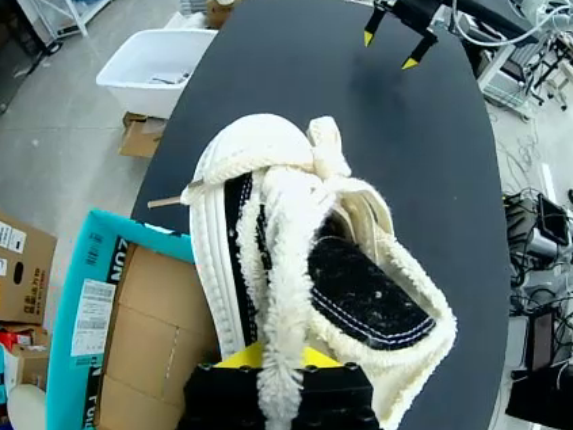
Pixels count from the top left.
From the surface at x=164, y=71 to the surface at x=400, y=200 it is 107 centimetres.
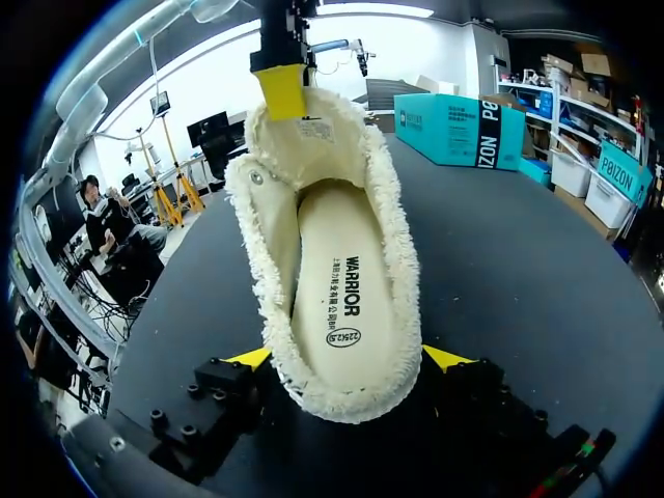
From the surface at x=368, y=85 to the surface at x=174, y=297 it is 308 centimetres.
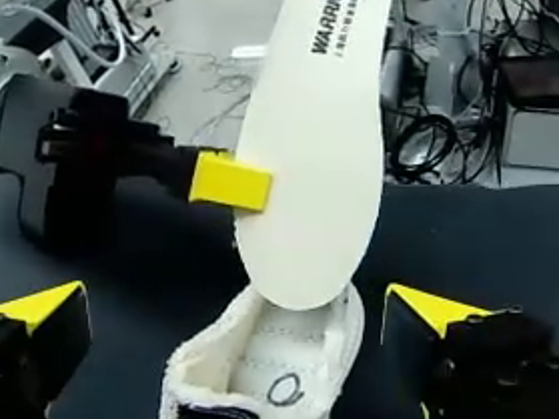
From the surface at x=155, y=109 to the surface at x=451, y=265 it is 182 centimetres.
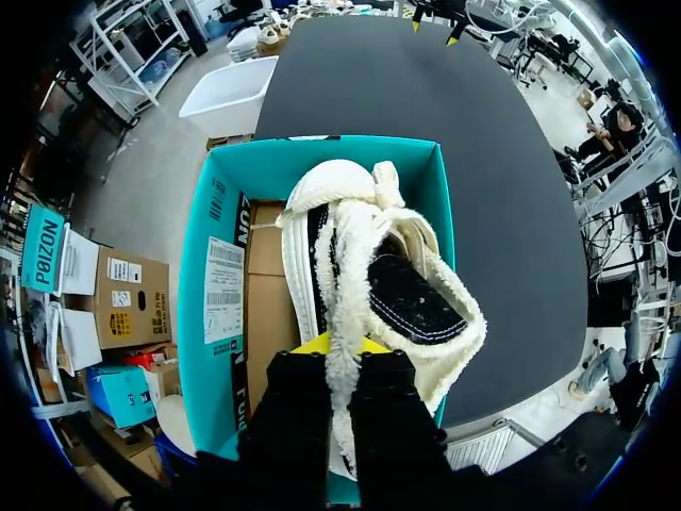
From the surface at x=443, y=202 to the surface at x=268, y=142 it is 16 centimetres.
